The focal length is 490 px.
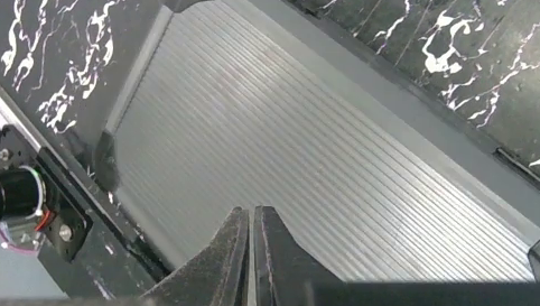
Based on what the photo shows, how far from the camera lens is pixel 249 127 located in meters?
0.31

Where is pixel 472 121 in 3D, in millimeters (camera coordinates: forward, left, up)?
(339, -140, 22)

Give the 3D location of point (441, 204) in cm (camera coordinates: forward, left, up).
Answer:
(25.7, -9.0, -2.7)

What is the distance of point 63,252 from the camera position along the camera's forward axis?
0.59m

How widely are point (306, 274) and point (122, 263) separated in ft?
1.63

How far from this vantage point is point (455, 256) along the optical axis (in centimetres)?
25.6

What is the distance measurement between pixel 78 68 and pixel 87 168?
115mm

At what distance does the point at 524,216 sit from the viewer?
23.7 centimetres

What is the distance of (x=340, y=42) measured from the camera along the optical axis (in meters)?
0.29

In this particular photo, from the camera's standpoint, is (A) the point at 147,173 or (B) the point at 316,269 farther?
(A) the point at 147,173

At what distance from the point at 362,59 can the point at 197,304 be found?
8.98 inches

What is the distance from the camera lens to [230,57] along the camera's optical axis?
0.32 meters

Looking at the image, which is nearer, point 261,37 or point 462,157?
point 462,157

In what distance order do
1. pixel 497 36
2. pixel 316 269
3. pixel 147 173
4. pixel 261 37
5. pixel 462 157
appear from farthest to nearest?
pixel 147 173
pixel 497 36
pixel 261 37
pixel 462 157
pixel 316 269

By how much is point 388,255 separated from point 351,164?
55mm

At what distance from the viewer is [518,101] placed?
12.73 inches

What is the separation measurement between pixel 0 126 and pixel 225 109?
459 millimetres

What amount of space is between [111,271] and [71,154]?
14.6 cm

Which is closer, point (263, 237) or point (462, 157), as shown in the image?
point (263, 237)

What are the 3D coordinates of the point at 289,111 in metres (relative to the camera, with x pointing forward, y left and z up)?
(0.298, -0.012, 0.025)

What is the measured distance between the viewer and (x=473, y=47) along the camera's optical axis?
334 millimetres

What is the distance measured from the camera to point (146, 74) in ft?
1.17

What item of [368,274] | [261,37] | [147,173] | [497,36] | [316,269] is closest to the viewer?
[316,269]
